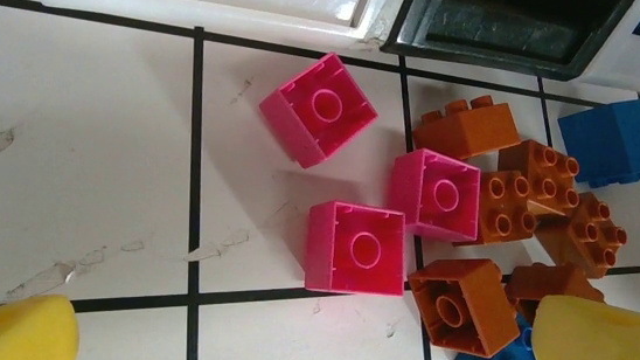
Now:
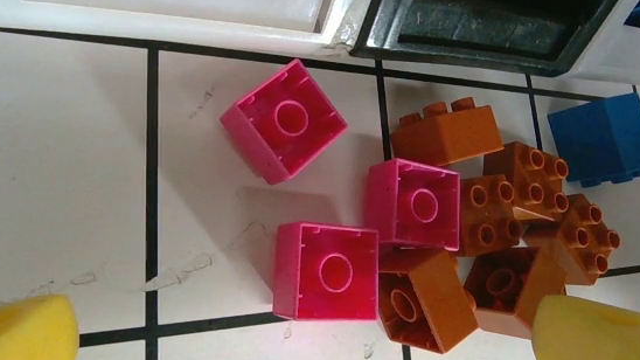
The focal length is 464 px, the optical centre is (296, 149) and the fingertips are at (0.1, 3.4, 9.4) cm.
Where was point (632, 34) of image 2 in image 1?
[639, 43]
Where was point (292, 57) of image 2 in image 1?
[326, 52]
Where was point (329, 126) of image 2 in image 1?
[361, 115]
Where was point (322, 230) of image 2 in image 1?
[354, 210]
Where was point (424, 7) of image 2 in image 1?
[450, 8]
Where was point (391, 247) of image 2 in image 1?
[414, 232]
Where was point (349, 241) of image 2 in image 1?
[378, 222]
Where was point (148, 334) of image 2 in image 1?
[190, 301]
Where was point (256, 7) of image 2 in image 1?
[300, 1]
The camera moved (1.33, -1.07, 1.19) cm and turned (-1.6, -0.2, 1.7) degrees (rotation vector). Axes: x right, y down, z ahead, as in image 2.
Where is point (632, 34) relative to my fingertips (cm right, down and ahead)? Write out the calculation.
Same point in image 1: (639, 43)
Lens distortion: small
Without the rotation = (639, 43) rotated by (1.6, 0.2, -1.7) degrees = (640, 19)
Disparity in y = 19 − 34 = -15 px
Pixels from centre = 19 − 149 = -130 px
Depth = (focal length × move down − pixels from centre × move ahead) ÷ disparity = (464 × (-1.07) − (-130) × 1.19) ÷ (-15) = (-496.48 − (-154.7)) ÷ (-15) = -341.78 ÷ (-15) = 22.8 cm
Right of the camera ≈ 16.8 cm
Down from the camera ≈ -5.7 cm
From the fingertips = (right, down, depth) − fingertips = (16.8, -5.7, 22.8) − (0.1, 3.4, 9.4) = (16.7, -9.1, 13.4) cm
Between the fingers? no
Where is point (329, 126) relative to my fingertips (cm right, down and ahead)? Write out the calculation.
Same point in image 1: (361, 115)
Lens distortion: small
Without the rotation = (361, 115) rotated by (1.6, 0.2, -1.7) degrees = (362, 100)
Disparity in x = 362 − 329 = 33 px
Pixels from centre = 362 − 296 = 66 px
Depth = (focal length × move right − pixels from centre × move ahead) ÷ disparity = (464 × 1.33 − 66 × 1.19) ÷ 33 = (617.12 − 78.54) ÷ 33 = 538.58 ÷ 33 = 16.3 cm
Right of the camera = (x − centre x) × depth ÷ focal length = (329 − 296) × 16.3 ÷ 464 = 1.2 cm
Down from the camera = (y − centre y) × depth ÷ focal length = (126 − 149) × 16.3 ÷ 464 = -0.8 cm
From the fingertips = (right, down, depth) − fingertips = (1.2, -0.8, 16.3) − (0.1, 3.4, 9.4) = (1.1, -4.2, 6.9) cm
Between the fingers? no
